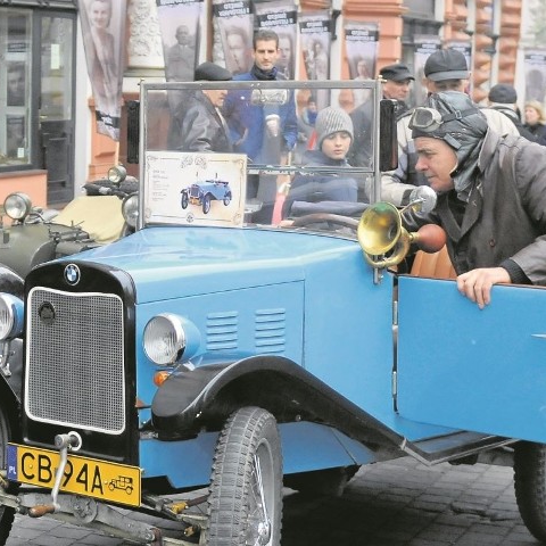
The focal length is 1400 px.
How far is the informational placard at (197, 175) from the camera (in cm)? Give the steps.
Edges: (141, 189), (246, 189)
Actual size ~ 40.4 cm
Size in pixels = 246 - 141 = 105 px
Distance from the camera = focal length * actual size / size in pixels = 1400 * 40.4 / 105 = 538.7 cm
